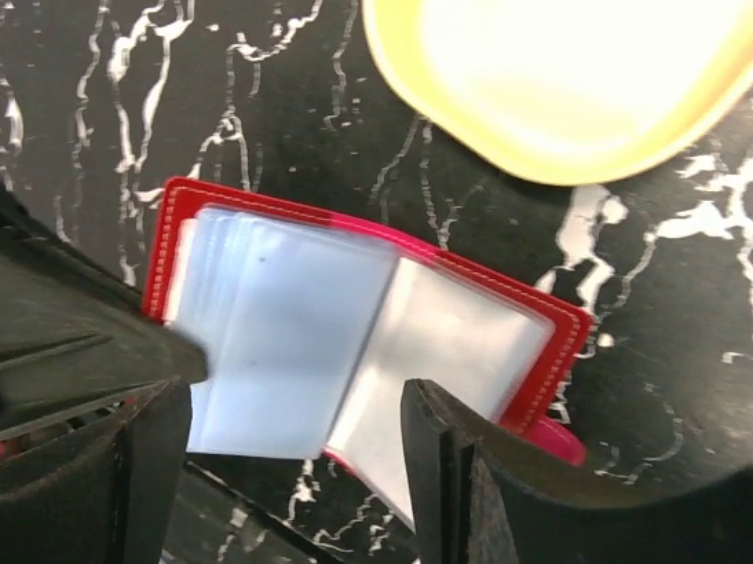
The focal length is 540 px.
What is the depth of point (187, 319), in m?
0.187
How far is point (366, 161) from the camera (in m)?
0.209
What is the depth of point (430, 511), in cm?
12.5
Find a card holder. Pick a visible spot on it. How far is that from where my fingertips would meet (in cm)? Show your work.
Where the fingertips would meet: pixel (294, 388), depth ≈ 14.9 cm
Card holder: pixel (315, 308), depth ≈ 19.8 cm
Forward = object depth − fingertip depth = 19.8 − 14.9 = 4.9 cm
Right of the fingertips ≈ 0.5 cm
Down from the fingertips ≈ -2.3 cm
Total distance = √(forward² + right² + down²) = √(4.9² + 0.5² + (-2.3)²) = 5.4 cm
